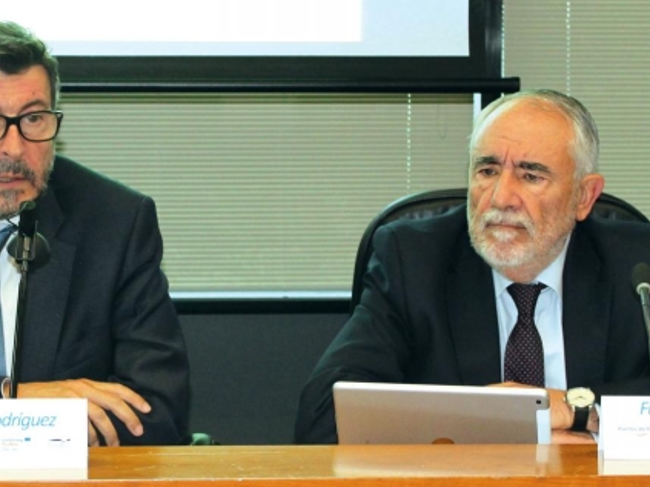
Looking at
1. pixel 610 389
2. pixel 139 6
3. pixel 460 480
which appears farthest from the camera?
pixel 139 6

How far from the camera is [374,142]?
25.5 ft

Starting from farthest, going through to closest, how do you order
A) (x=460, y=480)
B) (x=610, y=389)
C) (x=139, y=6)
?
(x=139, y=6) > (x=610, y=389) > (x=460, y=480)

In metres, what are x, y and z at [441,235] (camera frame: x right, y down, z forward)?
(0.25, -0.02, 5.66)

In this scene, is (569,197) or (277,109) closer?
(569,197)

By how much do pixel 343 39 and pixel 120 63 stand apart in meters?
0.64

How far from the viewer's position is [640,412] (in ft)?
11.4

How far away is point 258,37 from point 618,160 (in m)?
1.20

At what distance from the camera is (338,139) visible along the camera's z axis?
305 inches

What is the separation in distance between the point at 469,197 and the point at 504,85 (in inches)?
75.1

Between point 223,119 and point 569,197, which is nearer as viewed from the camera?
point 569,197

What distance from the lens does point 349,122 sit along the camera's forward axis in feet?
25.4

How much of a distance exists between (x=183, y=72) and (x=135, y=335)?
6.81 feet

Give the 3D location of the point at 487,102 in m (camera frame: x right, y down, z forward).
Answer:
(0.47, -0.41, 7.63)

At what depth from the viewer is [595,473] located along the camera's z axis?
3187 millimetres

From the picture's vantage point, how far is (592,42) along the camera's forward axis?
782cm

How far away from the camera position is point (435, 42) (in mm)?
7537

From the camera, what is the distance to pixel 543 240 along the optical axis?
5451 mm

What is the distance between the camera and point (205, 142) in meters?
7.67

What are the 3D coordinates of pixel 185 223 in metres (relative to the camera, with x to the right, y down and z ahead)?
(-0.41, -0.06, 7.71)

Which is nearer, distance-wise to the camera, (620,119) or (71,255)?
(71,255)

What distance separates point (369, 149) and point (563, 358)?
7.84ft

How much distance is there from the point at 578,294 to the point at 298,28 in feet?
7.07
